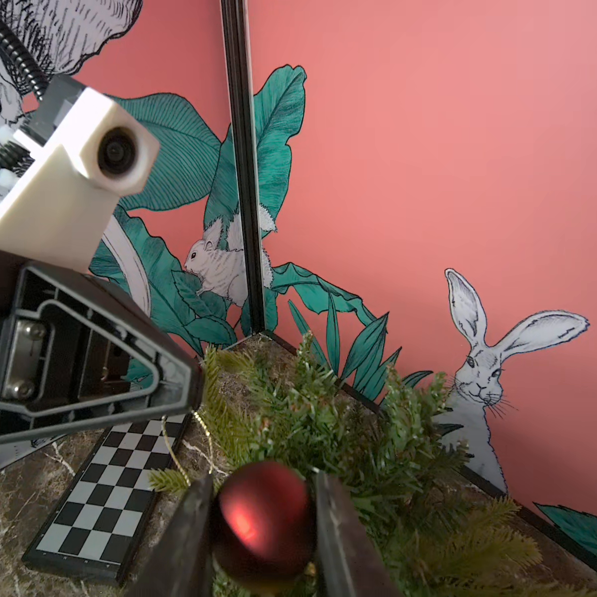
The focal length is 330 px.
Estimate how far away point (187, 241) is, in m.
0.713
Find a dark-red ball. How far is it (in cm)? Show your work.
Location: (264, 508)
Edge pixels: (211, 527), (315, 527)
Apparent size = 315 - 211 = 104 px
Physical size ≈ 2.4 cm
Distance = focal length · physical size / apparent size = 330 · 2.4 / 104 = 7.6 cm
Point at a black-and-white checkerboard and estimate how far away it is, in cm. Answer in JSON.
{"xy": [85, 544], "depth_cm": 45.1}
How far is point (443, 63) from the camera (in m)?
0.411
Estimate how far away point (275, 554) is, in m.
0.071
